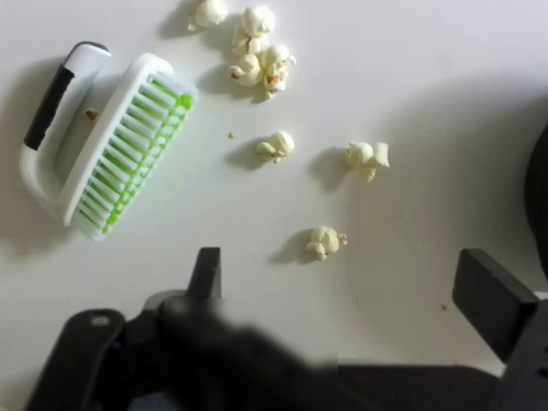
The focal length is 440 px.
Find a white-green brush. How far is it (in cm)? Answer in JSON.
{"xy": [141, 118], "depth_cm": 21.9}
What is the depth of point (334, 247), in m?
0.27
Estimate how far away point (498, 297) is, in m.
0.13
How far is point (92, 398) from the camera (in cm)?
8.4
